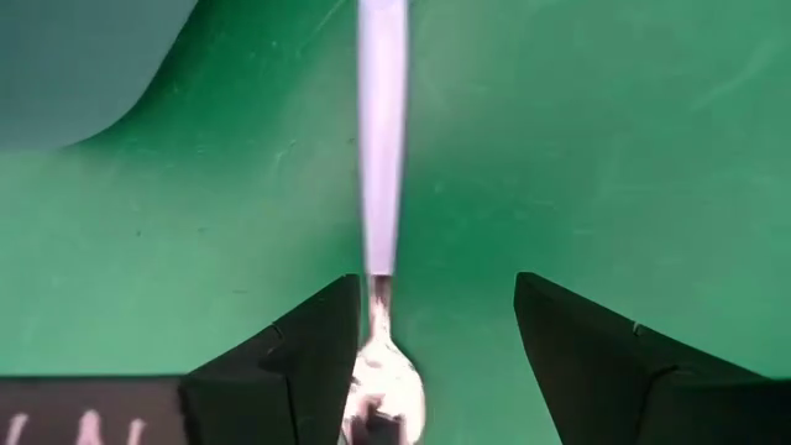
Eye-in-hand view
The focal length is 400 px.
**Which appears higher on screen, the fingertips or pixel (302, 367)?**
The fingertips.

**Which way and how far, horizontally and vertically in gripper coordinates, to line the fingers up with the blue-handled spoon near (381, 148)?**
0.016m to the left / 0.035m up.

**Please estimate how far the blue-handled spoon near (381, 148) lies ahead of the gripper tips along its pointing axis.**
0.030m.

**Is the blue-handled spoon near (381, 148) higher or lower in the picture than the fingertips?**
Higher.

